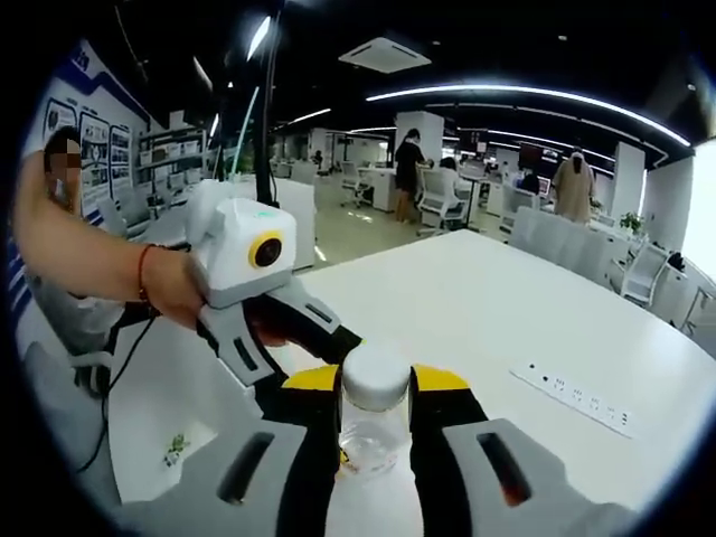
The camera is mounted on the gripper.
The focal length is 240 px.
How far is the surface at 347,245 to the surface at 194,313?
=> About 2.65 m.
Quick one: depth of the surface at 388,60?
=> About 2.41 m.
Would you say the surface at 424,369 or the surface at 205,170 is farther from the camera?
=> The surface at 205,170.
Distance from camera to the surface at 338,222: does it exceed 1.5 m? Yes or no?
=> Yes.
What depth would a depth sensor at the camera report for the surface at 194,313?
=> About 0.15 m.
